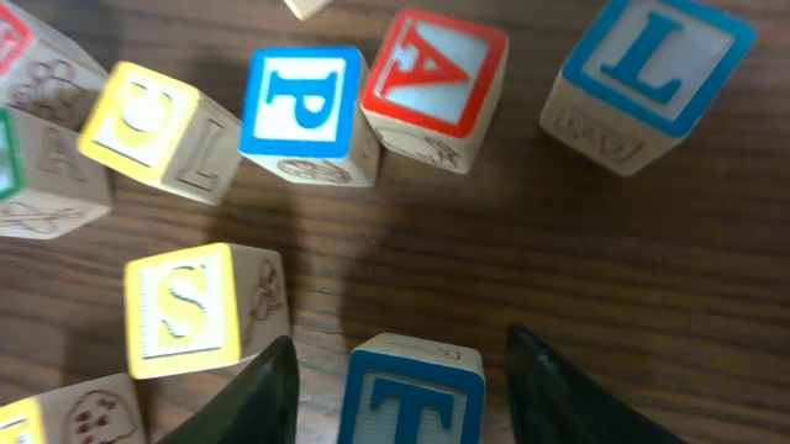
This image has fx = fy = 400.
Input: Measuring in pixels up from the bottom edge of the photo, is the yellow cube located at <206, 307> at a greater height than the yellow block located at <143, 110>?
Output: no
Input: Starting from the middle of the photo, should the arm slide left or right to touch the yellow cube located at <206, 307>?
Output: left
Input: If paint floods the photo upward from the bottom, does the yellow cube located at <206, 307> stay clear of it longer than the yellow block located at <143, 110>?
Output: no
